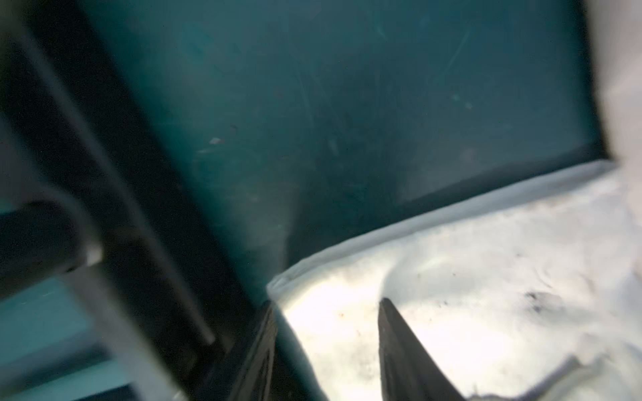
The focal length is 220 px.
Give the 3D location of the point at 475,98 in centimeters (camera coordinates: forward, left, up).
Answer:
(8.0, -5.5, 3.0)

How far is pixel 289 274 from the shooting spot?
0.341 feet

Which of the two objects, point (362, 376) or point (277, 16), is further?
point (362, 376)

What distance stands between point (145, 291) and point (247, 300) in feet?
0.137

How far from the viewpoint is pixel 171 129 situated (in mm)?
98

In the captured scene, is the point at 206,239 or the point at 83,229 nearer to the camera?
the point at 83,229

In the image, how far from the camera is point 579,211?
0.082m

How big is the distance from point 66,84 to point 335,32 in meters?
0.094

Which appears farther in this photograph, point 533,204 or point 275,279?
point 275,279

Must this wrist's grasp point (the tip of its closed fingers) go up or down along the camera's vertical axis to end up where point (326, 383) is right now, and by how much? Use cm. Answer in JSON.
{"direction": "down", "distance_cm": 4.1}

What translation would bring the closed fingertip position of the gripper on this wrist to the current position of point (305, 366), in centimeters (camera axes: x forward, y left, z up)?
(1.9, 0.8, -3.3)

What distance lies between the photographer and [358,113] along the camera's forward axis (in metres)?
0.087

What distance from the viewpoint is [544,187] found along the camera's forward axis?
8.1 cm

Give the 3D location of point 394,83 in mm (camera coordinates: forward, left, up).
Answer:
(82, -27, 36)

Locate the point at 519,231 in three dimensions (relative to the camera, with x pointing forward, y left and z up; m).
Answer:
(0.087, -0.077, -0.015)

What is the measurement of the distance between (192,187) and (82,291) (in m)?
0.048

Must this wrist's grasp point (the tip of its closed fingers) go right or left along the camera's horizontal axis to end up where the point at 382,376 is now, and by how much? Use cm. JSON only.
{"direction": "right", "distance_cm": 2.2}

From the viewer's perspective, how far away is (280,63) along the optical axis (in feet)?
0.283

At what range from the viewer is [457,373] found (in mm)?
103

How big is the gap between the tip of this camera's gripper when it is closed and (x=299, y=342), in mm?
28

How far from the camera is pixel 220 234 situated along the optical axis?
0.106 m

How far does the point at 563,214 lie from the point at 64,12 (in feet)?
0.650

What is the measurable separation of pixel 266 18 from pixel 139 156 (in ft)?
0.230

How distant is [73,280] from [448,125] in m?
0.140

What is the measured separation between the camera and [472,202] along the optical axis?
3.41 inches
